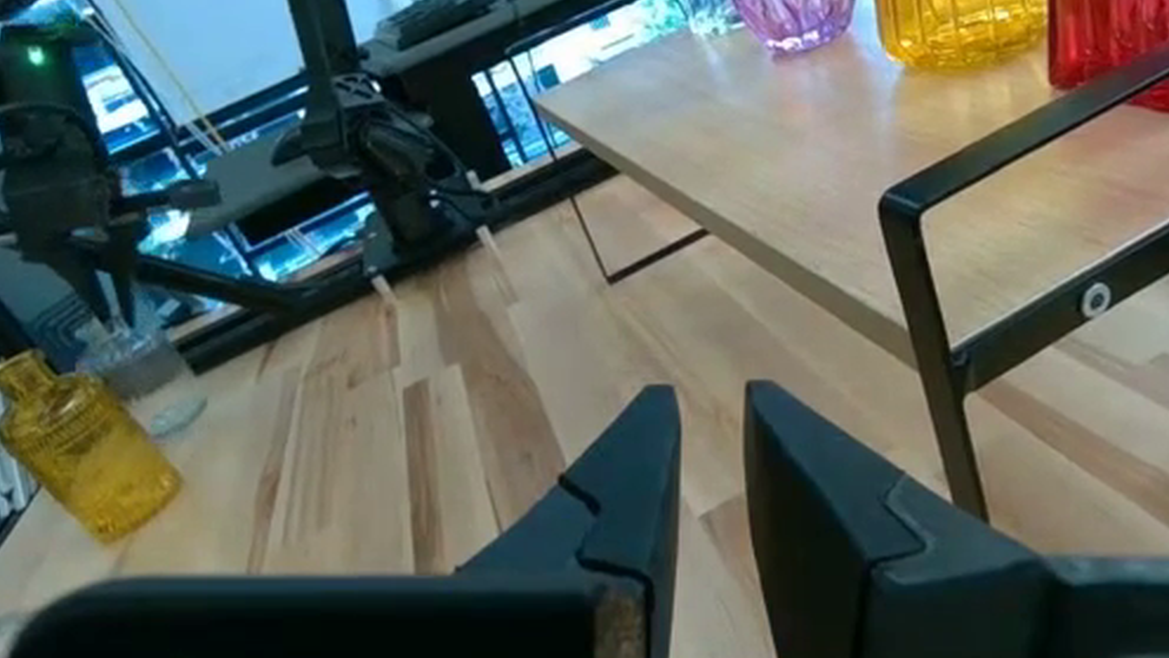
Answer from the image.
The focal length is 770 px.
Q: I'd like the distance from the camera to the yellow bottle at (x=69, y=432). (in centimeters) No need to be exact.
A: The yellow bottle at (x=69, y=432) is at a depth of 48 cm.
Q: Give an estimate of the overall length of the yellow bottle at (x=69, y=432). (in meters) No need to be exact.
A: Lengthwise, the yellow bottle at (x=69, y=432) comes in at around 0.13 m.
